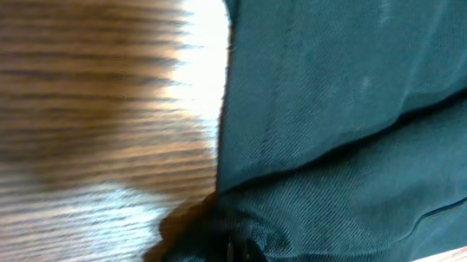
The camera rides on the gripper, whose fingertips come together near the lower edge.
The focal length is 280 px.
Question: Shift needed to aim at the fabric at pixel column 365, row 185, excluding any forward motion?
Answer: right by 4.8cm; up by 1.5cm

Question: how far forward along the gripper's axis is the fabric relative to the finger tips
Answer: ~1.8cm

